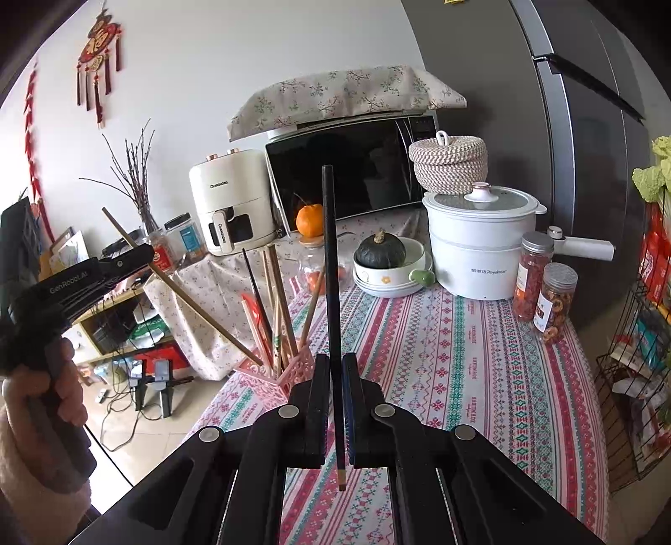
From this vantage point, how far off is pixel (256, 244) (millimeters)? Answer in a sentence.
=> Looking through the camera, pixel (256, 244) is about 711 millimeters away.
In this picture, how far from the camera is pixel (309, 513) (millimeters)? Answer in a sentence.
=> From the viewpoint of this photo, pixel (309, 513) is 207 millimeters away.
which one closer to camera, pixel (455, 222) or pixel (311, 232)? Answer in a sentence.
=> Of pixel (455, 222) and pixel (311, 232), nearest the camera position is pixel (455, 222).
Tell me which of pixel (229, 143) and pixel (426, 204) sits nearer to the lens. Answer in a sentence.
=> Comparing pixel (229, 143) and pixel (426, 204), the smaller distance from the camera belongs to pixel (426, 204).
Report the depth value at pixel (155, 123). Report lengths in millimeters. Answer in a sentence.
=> Seen from the camera, pixel (155, 123) lies at a depth of 644 millimeters.
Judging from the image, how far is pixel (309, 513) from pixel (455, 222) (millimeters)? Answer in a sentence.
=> The straight-line distance between pixel (309, 513) and pixel (455, 222) is 453 millimeters.
